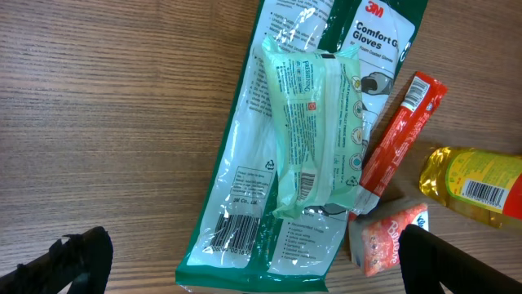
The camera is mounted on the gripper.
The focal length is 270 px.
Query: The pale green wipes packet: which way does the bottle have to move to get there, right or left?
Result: Left
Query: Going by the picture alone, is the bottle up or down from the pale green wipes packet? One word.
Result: Down
